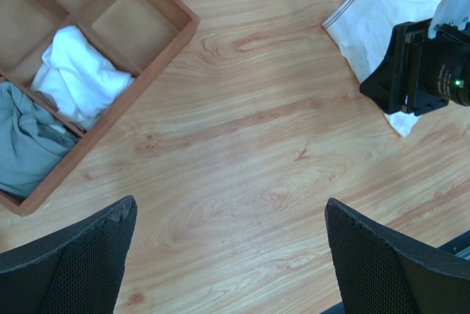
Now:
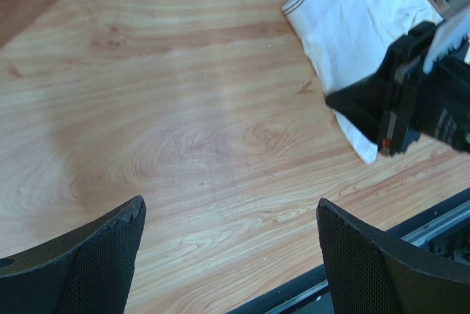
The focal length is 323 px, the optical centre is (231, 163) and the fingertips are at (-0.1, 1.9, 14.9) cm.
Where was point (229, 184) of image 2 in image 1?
[245, 239]
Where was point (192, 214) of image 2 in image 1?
[217, 266]
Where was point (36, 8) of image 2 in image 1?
[100, 134]
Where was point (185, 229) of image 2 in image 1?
[213, 279]
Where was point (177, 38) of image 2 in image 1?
[193, 135]
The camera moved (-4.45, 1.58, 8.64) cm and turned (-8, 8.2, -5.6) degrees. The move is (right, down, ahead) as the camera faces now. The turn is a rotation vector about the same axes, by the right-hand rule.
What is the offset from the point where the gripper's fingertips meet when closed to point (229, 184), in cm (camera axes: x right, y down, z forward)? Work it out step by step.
Same point in image 1: (245, 239)
Lens distortion: small
With the camera's turn undone = (245, 239) rotated by (8, -8.2, 5.6) degrees = (194, 192)
Disparity in x = 194 − 229 = -35 px
Pixels from centre = 194 − 231 = -37 px
Depth = (focal length × move right − pixels from centre × move ahead) / disparity = (323 × (-4.45) − (-37) × 8.64) / (-35) = (-1437.35 − (-319.68)) / (-35) = -1117.67 / (-35) = 31.9 cm
Right of the camera = (x − centre x) × depth / focal length = (229 − 231) × 31.9 / 323 = -0.2 cm
Down from the camera = (y − centre y) × depth / focal length = (184 − 163) × 31.9 / 323 = 2.1 cm
From the fingertips = (right, down, depth) − fingertips = (-0.2, 2.1, 31.9) − (-0.1, 1.9, 14.9) = (-0.1, 0.2, 17.0) cm
Would the fingertips close on that exact spot? no
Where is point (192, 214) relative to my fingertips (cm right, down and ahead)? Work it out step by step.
Same point in image 1: (217, 266)
Lens distortion: small
With the camera's turn undone = (217, 266) rotated by (8, -8.2, 5.6) degrees = (164, 215)
Disparity in x = 164 − 192 = -28 px
Pixels from centre = 164 − 231 = -67 px
Depth = (focal length × move right − pixels from centre × move ahead) / disparity = (323 × (-4.45) − (-67) × 8.64) / (-28) = (-1437.35 − (-578.88)) / (-28) = -858.47 / (-28) = 30.7 cm
Right of the camera = (x − centre x) × depth / focal length = (192 − 231) × 30.7 / 323 = -3.7 cm
Down from the camera = (y − centre y) × depth / focal length = (214 − 163) × 30.7 / 323 = 4.8 cm
From the fingertips = (right, down, depth) − fingertips = (-3.7, 4.8, 30.7) − (-0.1, 1.9, 14.9) = (-3.6, 2.9, 15.8) cm
Would the fingertips close on that exact spot? no
